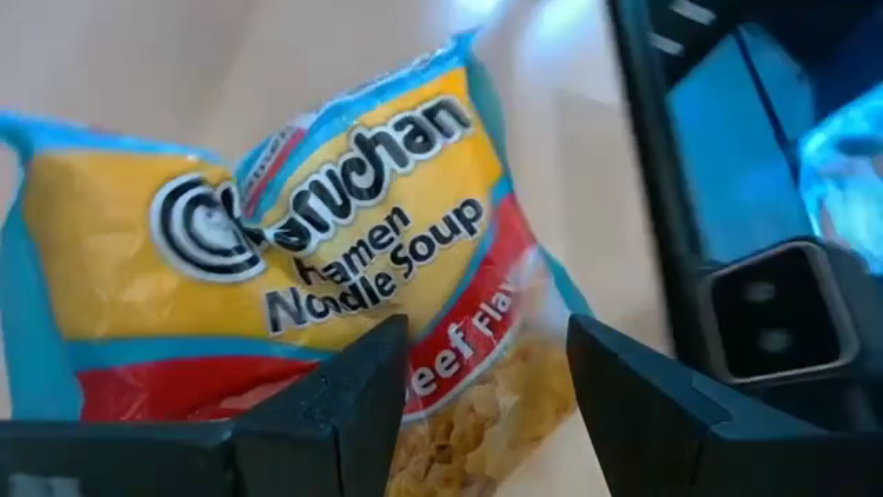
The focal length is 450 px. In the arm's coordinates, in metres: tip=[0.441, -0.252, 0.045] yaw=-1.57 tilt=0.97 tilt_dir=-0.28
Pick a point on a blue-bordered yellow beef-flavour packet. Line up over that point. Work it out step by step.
Blue-bordered yellow beef-flavour packet: at (305, 249)
Where the gripper would land: (480, 336)
Error right in the picture ≈ -0.046 m
Error up in the picture ≈ 0.015 m
Picture right, in the arm's axes = (cos(yaw), sin(yaw)) = (cos(-1.57), sin(-1.57)) = (0.001, -1.000)
Picture up, in the arm's axes = (-sin(yaw), cos(yaw)) = (1.000, 0.001)
Move = error right × picture right + error up × picture up = -0.046 × (0.001, -1.000) + 0.015 × (1.000, 0.001) = (0.015, 0.046) m
New position = tip + move = (0.441, -0.252) + (0.015, 0.046) = (0.456, -0.206) m
Distance to move = √(0.015² + 0.046²) = 0.048 m
Lined up before moving (within 0.02 m)? 0.048 ≥ 0.02, so no
